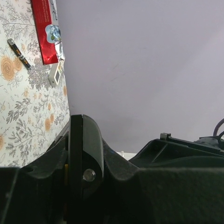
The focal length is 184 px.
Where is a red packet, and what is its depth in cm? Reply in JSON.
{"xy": [43, 32], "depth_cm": 48.0}
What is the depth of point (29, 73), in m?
0.433
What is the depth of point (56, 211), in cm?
6.8
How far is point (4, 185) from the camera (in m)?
0.032
